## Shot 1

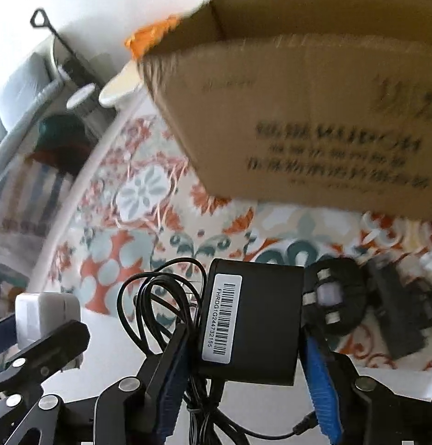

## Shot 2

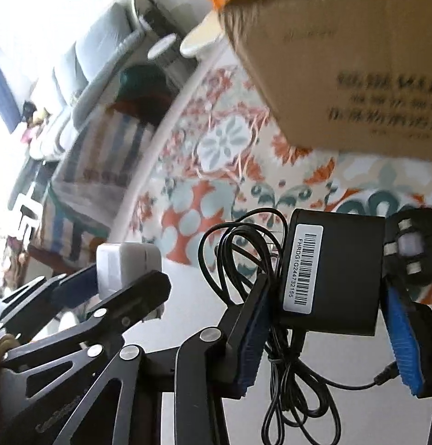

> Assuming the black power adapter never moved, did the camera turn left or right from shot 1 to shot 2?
left
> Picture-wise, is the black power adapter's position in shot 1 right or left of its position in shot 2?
left
